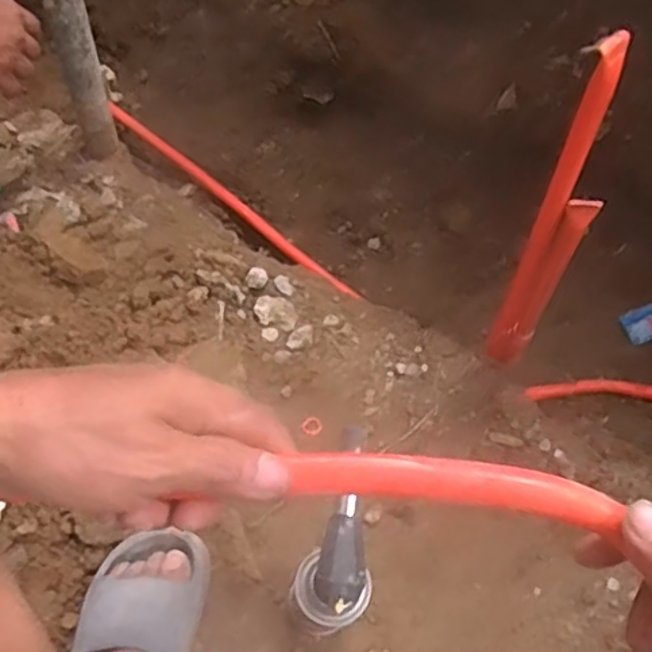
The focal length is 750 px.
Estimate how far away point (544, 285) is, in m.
0.791
